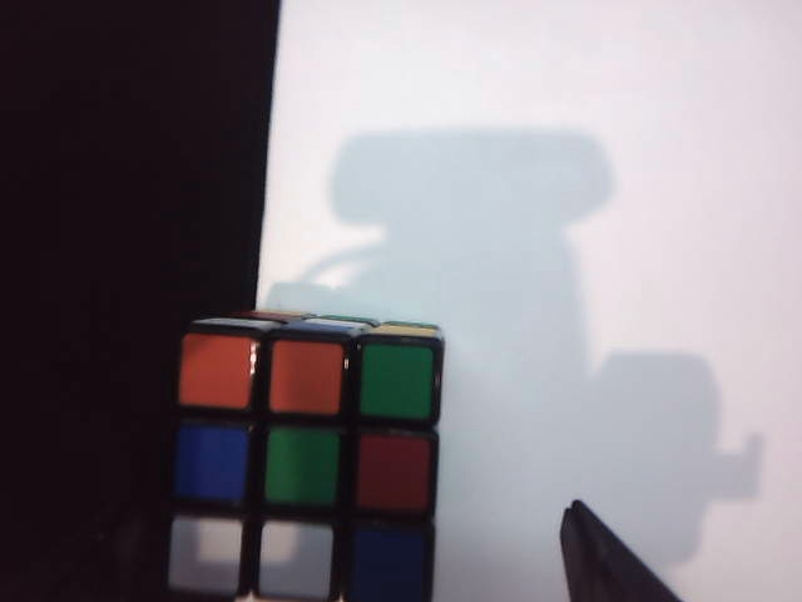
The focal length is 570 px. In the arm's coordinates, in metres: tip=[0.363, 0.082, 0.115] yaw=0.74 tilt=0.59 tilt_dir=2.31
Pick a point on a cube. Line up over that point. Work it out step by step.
Cube: pixel (302, 475)
Spot straight below the gripper: (365, 483)
Error right in the picture ≈ -0.013 m
Error up in the picture ≈ 0.001 m
Picture right, in the arm's axes = (cos(yaw), sin(yaw)) = (cos(0.74), sin(0.74)) = (0.738, 0.674)
Picture up, in the arm's axes = (-sin(yaw), cos(yaw)) = (-0.674, 0.738)
Move = error right × picture right + error up × picture up = -0.013 × (0.738, 0.674) + 0.001 × (-0.674, 0.738) = (-0.010, -0.008) m
Goal = tip + move = (0.363, 0.082) + (-0.010, -0.008) = (0.353, 0.074) m
Length of the move = √((-0.010)² + (-0.008)²) = 0.013 m
Lined up already (within 0.02 m)? 0.013 < 0.02, so yes
